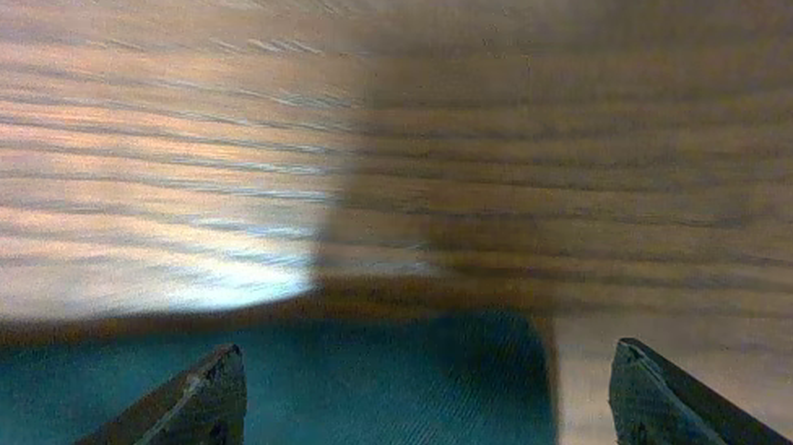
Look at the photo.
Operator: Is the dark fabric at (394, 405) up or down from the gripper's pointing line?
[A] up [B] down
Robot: [B]
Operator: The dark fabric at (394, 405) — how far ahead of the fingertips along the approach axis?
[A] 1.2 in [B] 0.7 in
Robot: [B]
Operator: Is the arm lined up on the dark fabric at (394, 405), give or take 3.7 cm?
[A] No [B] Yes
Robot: [B]
